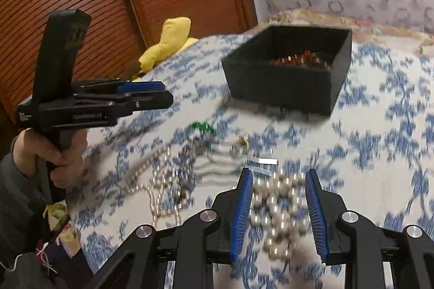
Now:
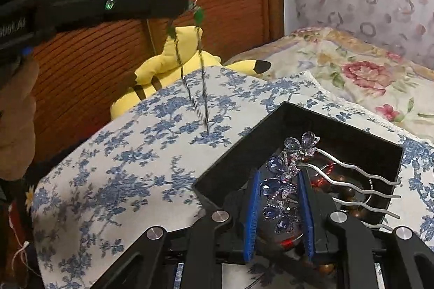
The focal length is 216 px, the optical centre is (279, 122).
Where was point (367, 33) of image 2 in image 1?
[335, 10]
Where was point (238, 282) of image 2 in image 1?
[260, 125]
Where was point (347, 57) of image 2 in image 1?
hidden
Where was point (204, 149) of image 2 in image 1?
[218, 73]
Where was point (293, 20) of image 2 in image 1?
[264, 12]
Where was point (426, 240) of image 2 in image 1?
[393, 88]
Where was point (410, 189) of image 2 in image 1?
[372, 65]
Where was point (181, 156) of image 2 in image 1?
[201, 81]
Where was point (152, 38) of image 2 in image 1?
[144, 38]
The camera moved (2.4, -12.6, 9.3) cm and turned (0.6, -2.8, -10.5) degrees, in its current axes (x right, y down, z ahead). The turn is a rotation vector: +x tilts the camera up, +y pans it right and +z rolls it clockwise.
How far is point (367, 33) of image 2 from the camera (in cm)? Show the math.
In image 1: (335, 10)
Lens distortion: too large to triangulate
Depth by eye ≈ 177.6 cm
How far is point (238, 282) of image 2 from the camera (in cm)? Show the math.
In image 1: (260, 125)
Lens distortion: too large to triangulate
Depth by eye ≈ 13.7 cm
